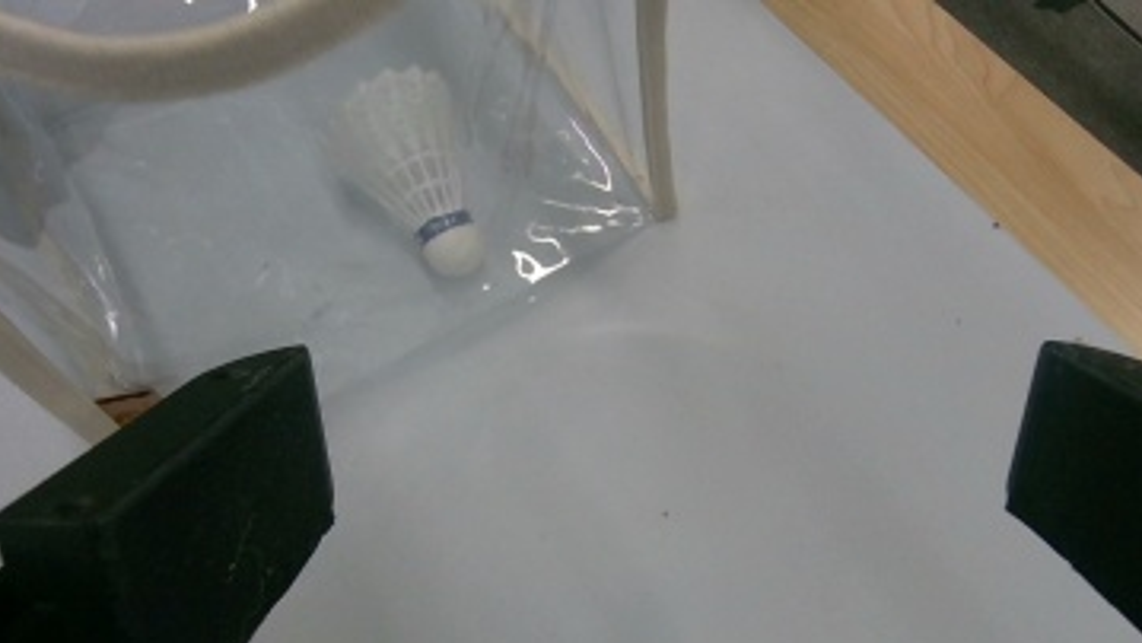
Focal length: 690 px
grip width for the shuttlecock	1.9 inches
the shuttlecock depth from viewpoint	12.9 inches
